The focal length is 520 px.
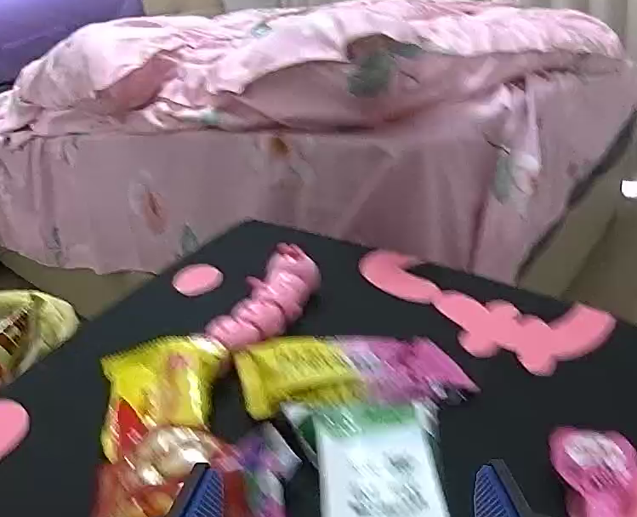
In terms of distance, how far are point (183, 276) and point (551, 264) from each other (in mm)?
776

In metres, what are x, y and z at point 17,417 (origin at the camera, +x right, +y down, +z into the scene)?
(-0.201, 0.096, 0.296)

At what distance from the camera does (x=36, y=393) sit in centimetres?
31.7

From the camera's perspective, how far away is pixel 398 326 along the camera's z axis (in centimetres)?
37.2

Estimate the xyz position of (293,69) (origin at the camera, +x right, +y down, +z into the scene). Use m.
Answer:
(-0.027, -0.196, 0.518)

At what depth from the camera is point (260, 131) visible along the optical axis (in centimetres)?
60.5

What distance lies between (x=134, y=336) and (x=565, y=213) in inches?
32.45

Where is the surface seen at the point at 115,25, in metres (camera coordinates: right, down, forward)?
(-0.348, -0.411, 0.799)

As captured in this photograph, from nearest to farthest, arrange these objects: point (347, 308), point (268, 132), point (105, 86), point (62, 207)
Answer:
point (347, 308), point (268, 132), point (105, 86), point (62, 207)

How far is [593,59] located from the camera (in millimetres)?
889

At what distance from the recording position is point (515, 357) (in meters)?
0.34

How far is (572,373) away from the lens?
0.32 m

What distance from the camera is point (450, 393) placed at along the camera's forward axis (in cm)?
30.0

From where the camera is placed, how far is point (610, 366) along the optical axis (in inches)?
12.82

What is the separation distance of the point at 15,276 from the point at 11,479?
1694 millimetres

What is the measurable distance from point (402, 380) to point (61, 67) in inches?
34.54

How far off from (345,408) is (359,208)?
31.1cm

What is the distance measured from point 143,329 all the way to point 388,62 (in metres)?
0.30

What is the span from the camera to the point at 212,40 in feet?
2.77

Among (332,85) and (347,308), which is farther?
(332,85)

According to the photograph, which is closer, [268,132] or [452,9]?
[268,132]

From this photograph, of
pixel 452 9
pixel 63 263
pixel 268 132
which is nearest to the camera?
pixel 268 132

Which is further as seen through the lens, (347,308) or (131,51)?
(131,51)
